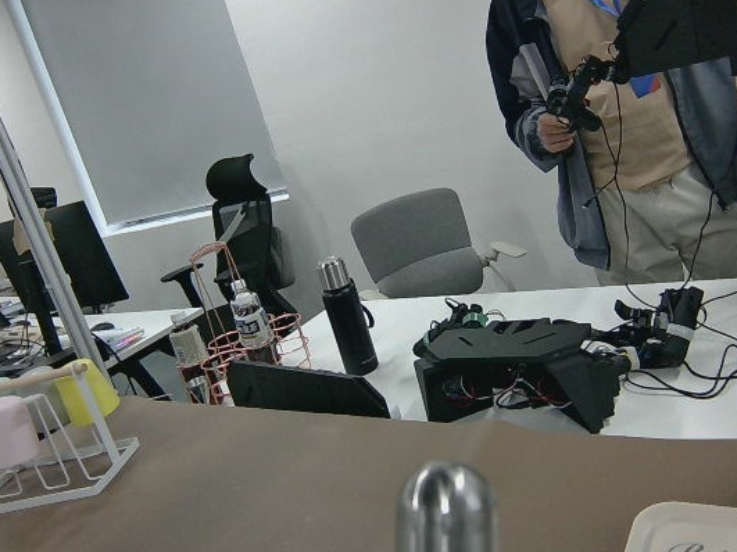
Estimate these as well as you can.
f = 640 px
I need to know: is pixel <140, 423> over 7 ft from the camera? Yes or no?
no
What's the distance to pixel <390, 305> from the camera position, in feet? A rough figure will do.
roughly 5 ft
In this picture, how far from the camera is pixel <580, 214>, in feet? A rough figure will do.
roughly 5 ft
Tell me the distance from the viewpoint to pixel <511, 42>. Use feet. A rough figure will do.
roughly 5 ft
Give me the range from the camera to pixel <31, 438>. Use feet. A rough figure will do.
roughly 3 ft
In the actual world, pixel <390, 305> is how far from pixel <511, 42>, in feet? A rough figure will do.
roughly 2 ft
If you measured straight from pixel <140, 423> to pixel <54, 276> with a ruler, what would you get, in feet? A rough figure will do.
roughly 1 ft
